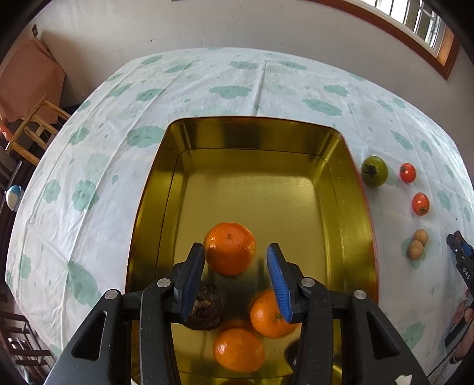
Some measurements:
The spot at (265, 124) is 1.6 inches above the table.
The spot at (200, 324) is 1.0 inches above the table.
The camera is 6.3 inches above the table.
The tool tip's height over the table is 1.0 inches.
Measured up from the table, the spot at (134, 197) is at 0.0 inches.
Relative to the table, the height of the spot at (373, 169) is 1.0 inches.
